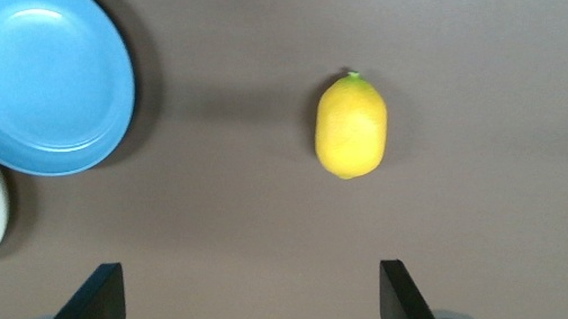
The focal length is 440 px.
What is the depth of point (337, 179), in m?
0.419
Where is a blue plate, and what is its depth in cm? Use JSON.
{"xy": [33, 75], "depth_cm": 41.1}
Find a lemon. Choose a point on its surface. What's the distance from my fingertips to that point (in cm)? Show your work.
Where the fingertips would meet: at (253, 266), depth ~ 16.4 cm
Lemon: at (352, 109), depth ~ 34.1 cm
Forward = object depth - fingertip depth = 34.1 - 16.4 = 17.7 cm
Right of the fingertips ~ 6.6 cm
Down from the fingertips ~ -5.9 cm
Total distance = sqrt(forward**2 + right**2 + down**2) = sqrt(17.7**2 + 6.6**2 + (-5.9)**2) = 19.8 cm
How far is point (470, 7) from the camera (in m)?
0.357
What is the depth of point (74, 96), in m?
0.412
